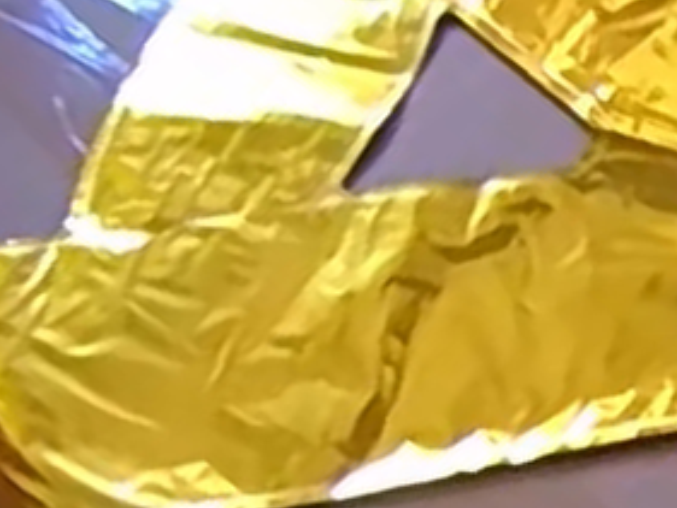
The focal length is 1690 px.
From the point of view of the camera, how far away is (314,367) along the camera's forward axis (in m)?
0.51

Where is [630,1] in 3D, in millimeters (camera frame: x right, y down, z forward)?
(99, -86, 564)

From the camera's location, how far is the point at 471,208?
20.68 inches

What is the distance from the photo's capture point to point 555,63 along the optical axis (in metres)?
0.56

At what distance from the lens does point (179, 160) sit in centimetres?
56.2

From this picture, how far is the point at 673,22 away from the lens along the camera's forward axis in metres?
0.55

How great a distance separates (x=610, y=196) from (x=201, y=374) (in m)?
0.14

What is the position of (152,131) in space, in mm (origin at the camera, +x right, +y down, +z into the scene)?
(-61, -41, 571)

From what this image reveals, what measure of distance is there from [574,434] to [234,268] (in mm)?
126

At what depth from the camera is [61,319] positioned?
0.54 m

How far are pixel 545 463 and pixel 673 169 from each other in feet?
0.34

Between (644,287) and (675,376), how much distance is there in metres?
0.03

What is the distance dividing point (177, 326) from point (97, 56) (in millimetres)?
140

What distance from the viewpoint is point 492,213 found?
20.56 inches

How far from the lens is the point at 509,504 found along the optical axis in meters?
0.47

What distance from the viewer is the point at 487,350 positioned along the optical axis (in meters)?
0.51

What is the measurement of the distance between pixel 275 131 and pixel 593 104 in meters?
0.11

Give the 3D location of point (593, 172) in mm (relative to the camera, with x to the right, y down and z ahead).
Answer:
(79, -25, 522)
